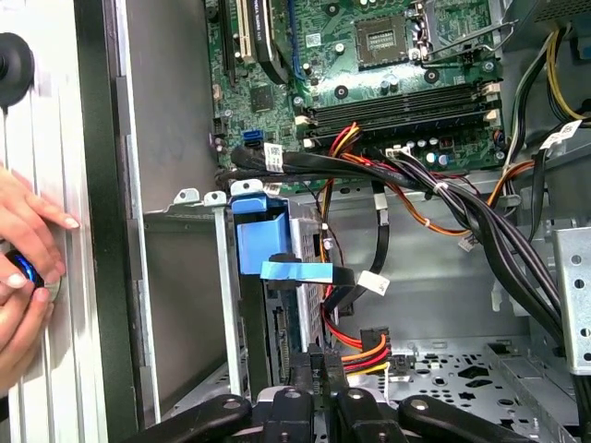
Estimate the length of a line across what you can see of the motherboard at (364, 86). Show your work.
Physical size ≈ 23.9 cm
Edges: (212, 86), (499, 86)
Size in the image = 499 - 212 = 287 px
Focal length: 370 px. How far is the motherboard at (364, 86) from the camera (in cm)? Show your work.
Distance = focal length × physical size / size in the image = 370 × 23.9 / 287 = 30.8 cm
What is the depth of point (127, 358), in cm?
18.4
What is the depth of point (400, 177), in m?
0.25
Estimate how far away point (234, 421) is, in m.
0.10
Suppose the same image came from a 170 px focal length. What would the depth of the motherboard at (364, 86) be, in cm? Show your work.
Distance = focal length × physical size / size in the image = 170 × 23.9 / 287 = 14.2 cm
